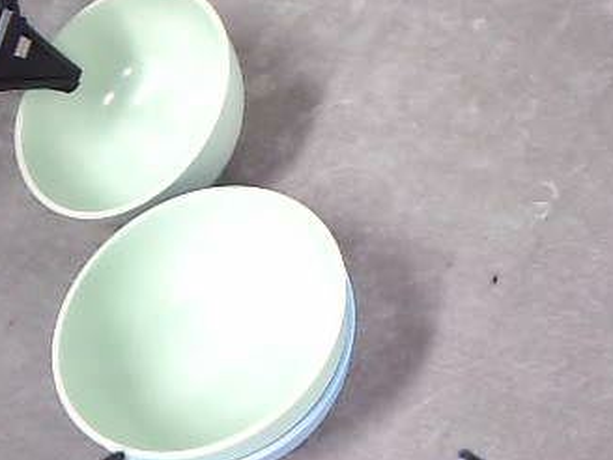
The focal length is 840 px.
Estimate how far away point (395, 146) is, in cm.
46.5
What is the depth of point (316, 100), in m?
0.49
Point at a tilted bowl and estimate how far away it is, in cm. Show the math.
Location: (139, 90)
Edge pixels: (16, 140), (237, 59)
Size in pixels = √((237 − 16)² + (140 − 59)²) = 235 px
True size ≈ 12.8 cm
Distance = focal length × true size / size in pixels = 840 × 12.8 / 235 = 45.8 cm
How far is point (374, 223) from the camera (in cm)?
44.6
